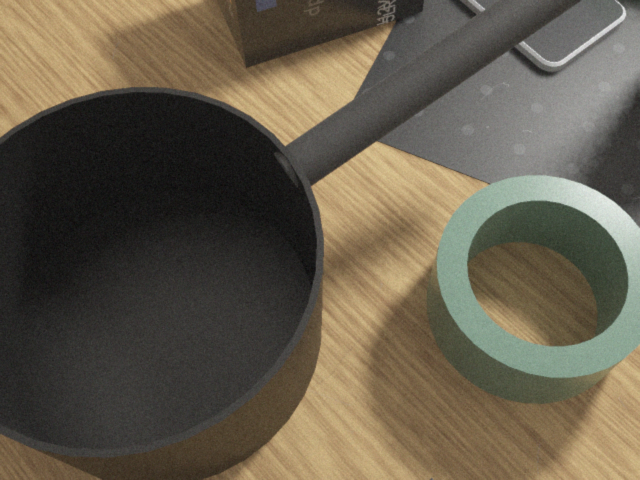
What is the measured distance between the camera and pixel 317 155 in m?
0.342

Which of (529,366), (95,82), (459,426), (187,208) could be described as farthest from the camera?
(95,82)

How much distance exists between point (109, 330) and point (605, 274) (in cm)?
25.8

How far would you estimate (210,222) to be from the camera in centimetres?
43.0

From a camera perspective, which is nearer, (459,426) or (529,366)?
(529,366)

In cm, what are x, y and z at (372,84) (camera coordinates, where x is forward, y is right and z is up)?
(47.4, 3.2, 9.6)

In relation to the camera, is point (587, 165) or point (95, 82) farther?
point (95, 82)

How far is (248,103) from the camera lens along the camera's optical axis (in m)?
0.470

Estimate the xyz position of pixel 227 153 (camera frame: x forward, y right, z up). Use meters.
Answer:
(0.389, -0.047, 0.044)

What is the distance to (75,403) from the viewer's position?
0.387m

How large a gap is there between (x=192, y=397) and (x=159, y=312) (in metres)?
0.050

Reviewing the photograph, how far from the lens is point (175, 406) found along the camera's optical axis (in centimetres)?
38.5

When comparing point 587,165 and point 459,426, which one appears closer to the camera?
point 459,426

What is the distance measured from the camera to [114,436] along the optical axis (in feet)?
1.245

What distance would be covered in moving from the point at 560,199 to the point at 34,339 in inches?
11.01

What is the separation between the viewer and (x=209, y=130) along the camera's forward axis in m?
0.377

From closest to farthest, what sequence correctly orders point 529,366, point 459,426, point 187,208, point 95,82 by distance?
point 529,366 → point 459,426 → point 187,208 → point 95,82

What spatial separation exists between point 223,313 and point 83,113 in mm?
124

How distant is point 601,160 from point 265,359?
0.741 ft

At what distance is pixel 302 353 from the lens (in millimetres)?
325

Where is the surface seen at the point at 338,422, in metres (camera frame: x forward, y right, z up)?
(0.384, 0.009, -0.091)

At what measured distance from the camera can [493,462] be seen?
0.374m

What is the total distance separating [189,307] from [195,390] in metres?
0.045
